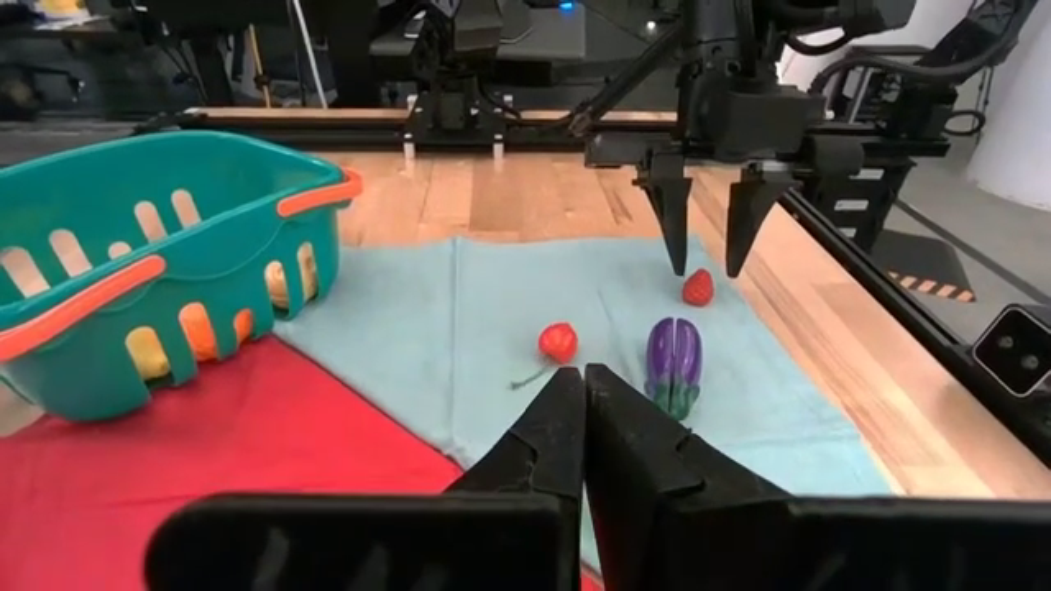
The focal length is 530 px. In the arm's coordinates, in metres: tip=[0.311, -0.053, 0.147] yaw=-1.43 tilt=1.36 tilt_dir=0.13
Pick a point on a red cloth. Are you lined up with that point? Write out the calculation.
Red cloth: pixel (197, 444)
Spot straight below the gripper: below the picture
Offset right in the picture ≈ -0.177 m
Offset up in the picture ≈ 0.109 m
Picture right, in the arm's axes = (cos(yaw), sin(yaw)) = (cos(-1.43), sin(-1.43)) = (0.140, -0.990)
Picture up, in the arm's axes = (-sin(yaw), cos(yaw)) = (0.990, 0.140)
Move = offset right * picture right + offset up * picture up = -0.177 * (0.140, -0.990) + 0.109 * (0.990, 0.140) = (0.083, 0.190) m
Goal = tip + move = (0.311, -0.053) + (0.083, 0.190) = (0.394, 0.137) m
Length of the move = sqrt(0.083^2 + 0.190^2) = 0.207 m
Lined up (within 0.02 m)? 0.207 >= 0.02, so no
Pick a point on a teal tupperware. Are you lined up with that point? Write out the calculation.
Teal tupperware: pixel (100, 296)
Spot straight below the gripper: below the picture
Offset right in the picture ≈ -0.201 m
Offset up in the picture ≈ 0.116 m
Picture right, in the arm's axes = (cos(yaw), sin(yaw)) = (cos(-1.43), sin(-1.43)) = (0.140, -0.990)
Picture up, in the arm's axes = (-sin(yaw), cos(yaw)) = (0.990, 0.140)
Move = offset right * picture right + offset up * picture up = -0.201 * (0.140, -0.990) + 0.116 * (0.990, 0.140) = (0.087, 0.215) m
Goal = tip + move = (0.311, -0.053) + (0.087, 0.215) = (0.398, 0.162) m
Length of the move = sqrt(0.087^2 + 0.215^2) = 0.232 m
Lined up (within 0.02 m)? 0.232 >= 0.02, so no
